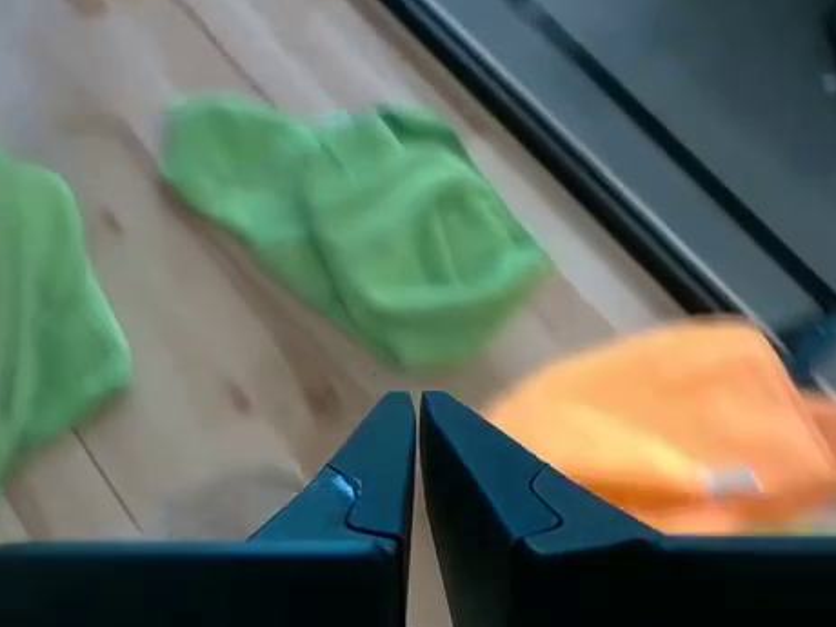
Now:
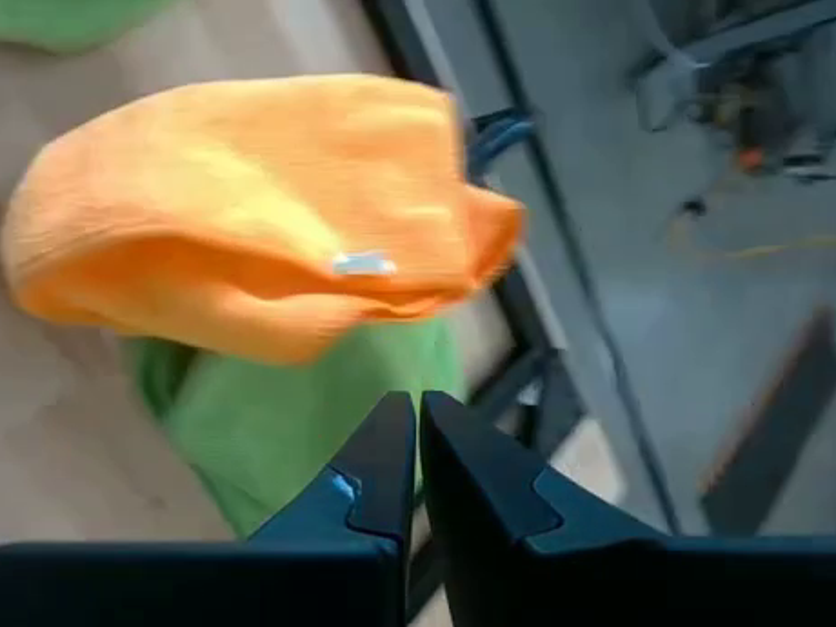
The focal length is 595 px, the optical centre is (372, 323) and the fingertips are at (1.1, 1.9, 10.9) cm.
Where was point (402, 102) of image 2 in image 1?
[718, 344]
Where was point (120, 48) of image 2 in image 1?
[490, 354]
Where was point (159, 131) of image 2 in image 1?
[534, 406]
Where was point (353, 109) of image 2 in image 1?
[678, 359]
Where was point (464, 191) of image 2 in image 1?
[803, 404]
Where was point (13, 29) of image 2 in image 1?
[433, 359]
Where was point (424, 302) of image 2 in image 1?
[800, 505]
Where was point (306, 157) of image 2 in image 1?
[651, 403]
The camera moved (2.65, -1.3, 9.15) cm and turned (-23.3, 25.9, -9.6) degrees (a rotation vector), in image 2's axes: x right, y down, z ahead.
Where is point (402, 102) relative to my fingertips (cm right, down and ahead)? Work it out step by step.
Match in image 1: (718, 344)
Lens distortion: small, but there's too little parallax to triangulate reliably
Depth ≈ 27.5 cm
Right of the camera = (x − centre x) × depth ÷ focal length = (402 − 372) × 27.5 ÷ 595 = 1.4 cm
Down from the camera = (y − centre y) × depth ÷ focal length = (102 − 323) × 27.5 ÷ 595 = -10.2 cm
From the fingertips = (right, down, depth) − fingertips = (1.4, -10.2, 27.5) − (1.1, 1.9, 10.9) = (0.3, -12.1, 16.6) cm
Is that point where the fingertips would close? no
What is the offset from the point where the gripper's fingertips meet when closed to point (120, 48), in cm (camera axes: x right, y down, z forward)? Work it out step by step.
Match in image 1: (490, 354)
Lens distortion: small
Without the rotation = (490, 354) rotated by (23.3, -25.9, 9.6) degrees = (227, 95)
Disparity in x = 227 − 120 = 107 px
Pixels from centre = 227 − 372 = -145 px
Depth = (focal length × move right − pixels from centre × move ahead) ÷ disparity = (595 × 2.65 − (-145) × 9.15) ÷ 107 = (1576.75 − (-1326.75)) ÷ 107 = 2903.5 ÷ 107 = 27.1 cm
Right of the camera ≈ -11.6 cm
Down from the camera ≈ -12.7 cm
From the fingertips = (right, down, depth) − fingertips = (-11.6, -12.7, 27.1) − (1.1, 1.9, 10.9) = (-12.7, -14.6, 16.2) cm
Is that point where the fingertips would close? no
